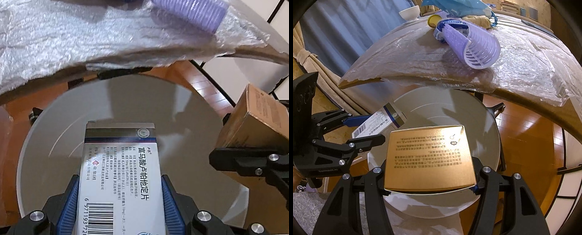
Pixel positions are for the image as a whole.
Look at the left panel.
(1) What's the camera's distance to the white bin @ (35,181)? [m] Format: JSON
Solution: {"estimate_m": 0.156}
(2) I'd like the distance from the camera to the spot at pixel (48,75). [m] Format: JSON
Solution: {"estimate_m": 0.091}
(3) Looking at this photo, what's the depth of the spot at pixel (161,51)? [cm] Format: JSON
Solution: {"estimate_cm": 12.7}
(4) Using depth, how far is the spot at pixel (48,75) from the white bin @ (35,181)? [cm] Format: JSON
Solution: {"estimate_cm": 12.1}
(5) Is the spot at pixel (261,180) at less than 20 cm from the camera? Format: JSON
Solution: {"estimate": true}
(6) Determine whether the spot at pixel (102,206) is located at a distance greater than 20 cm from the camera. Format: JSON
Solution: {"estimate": false}
